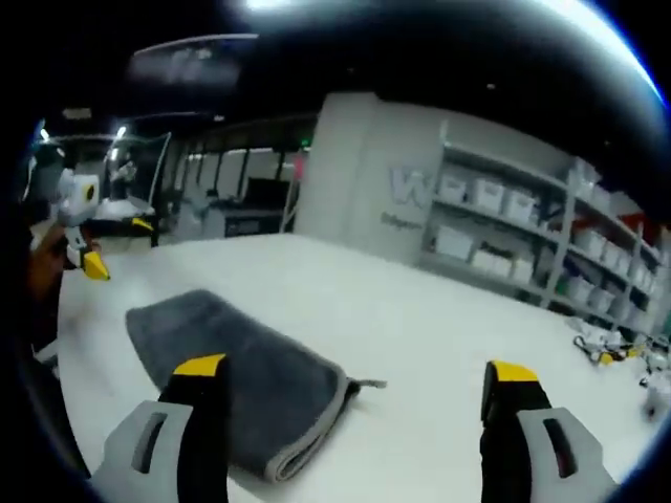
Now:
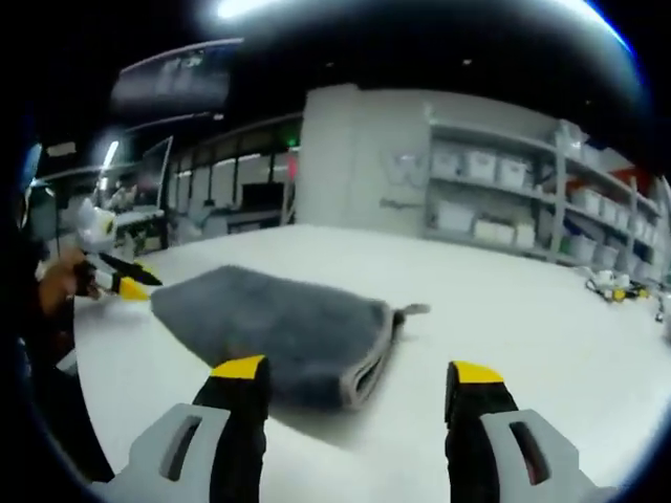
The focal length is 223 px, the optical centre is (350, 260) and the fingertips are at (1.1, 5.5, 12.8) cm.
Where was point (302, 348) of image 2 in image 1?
[246, 412]
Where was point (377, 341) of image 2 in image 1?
[322, 415]
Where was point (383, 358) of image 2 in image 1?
[323, 434]
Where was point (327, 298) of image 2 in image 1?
[286, 354]
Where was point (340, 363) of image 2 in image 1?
[274, 440]
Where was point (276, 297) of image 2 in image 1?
[238, 342]
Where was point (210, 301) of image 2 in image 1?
[177, 334]
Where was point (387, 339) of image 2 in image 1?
[334, 412]
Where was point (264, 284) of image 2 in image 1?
[231, 324]
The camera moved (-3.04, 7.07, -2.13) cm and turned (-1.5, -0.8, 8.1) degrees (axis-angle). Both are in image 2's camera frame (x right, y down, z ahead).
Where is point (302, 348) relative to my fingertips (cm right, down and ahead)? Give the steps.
Same point in image 1: (246, 412)
Lens distortion: too large to triangulate
Depth by eye ≈ 17.4 cm
Right of the camera ≈ -4.0 cm
Down from the camera ≈ 7.4 cm
From the fingertips = (right, down, depth) - fingertips = (-4.0, 7.4, 17.4) - (1.1, 5.5, 12.8) = (-5.1, 1.9, 4.6) cm
If I closed now, would that point be between the fingertips? no
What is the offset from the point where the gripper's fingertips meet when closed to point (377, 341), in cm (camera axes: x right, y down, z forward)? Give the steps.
Same point in image 1: (322, 415)
Lens distortion: too large to triangulate
Depth by eye ≈ 19.8 cm
Right of the camera ≈ 2.6 cm
Down from the camera ≈ 7.5 cm
From the fingertips = (right, down, depth) - fingertips = (2.6, 7.5, 19.8) - (1.1, 5.5, 12.8) = (1.5, 2.0, 7.0) cm
If I closed now, would that point be between the fingertips? no
